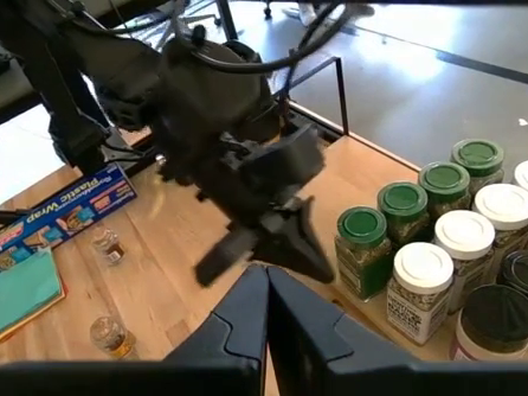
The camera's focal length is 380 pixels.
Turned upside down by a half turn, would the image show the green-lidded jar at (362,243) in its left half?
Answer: Yes.
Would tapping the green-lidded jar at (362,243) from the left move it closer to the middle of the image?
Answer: No.
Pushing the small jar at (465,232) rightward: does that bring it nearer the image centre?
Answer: No.
